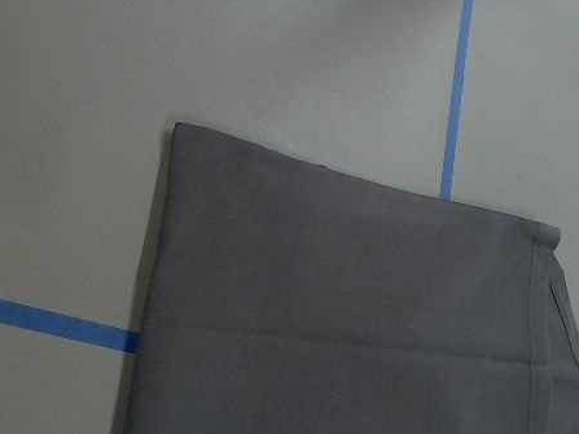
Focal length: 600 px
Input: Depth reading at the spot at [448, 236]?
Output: Roughly 428 mm
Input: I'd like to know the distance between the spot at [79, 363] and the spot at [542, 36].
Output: Roughly 461 mm
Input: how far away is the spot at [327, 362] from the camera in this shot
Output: Roughly 358 mm
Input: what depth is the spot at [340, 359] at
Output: Roughly 363 mm
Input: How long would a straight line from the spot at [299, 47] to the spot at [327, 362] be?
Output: Roughly 197 mm
